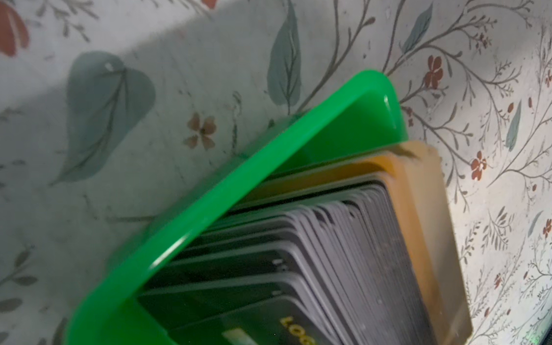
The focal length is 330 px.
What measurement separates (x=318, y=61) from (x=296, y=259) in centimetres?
8.2

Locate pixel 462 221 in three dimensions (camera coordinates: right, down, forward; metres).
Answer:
(0.120, 0.030, 0.202)

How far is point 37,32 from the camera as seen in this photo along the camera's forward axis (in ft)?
0.277

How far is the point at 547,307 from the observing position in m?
0.330

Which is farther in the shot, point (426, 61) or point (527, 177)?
point (527, 177)

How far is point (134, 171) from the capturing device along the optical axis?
9.7 centimetres

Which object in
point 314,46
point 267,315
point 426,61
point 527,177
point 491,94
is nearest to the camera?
point 267,315

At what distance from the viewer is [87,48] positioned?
0.090 metres

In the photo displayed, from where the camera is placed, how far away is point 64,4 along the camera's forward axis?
0.087 m

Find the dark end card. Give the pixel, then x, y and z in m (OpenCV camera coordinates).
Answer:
(274, 344), at (0.000, 0.041, 0.080)

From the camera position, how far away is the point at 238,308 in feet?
0.256

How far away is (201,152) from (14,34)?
4.9 centimetres

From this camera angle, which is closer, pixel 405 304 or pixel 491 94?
pixel 405 304

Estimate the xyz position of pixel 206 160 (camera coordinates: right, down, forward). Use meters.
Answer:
(-0.022, -0.003, 0.108)

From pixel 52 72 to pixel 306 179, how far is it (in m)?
0.067

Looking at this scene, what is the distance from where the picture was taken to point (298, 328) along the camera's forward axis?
0.245 ft

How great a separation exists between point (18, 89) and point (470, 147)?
0.695 ft

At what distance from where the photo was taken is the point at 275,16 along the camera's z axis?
11.8 cm
